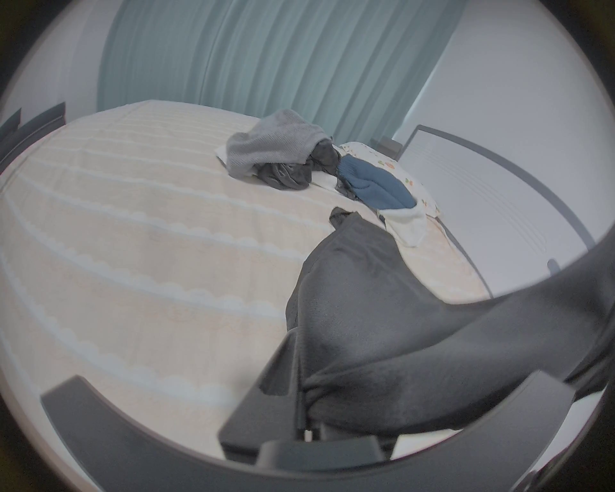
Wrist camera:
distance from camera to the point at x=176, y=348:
9 centimeters
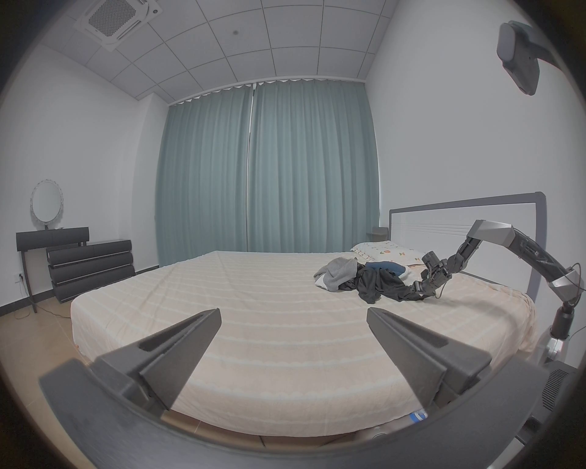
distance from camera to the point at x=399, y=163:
135 centimeters
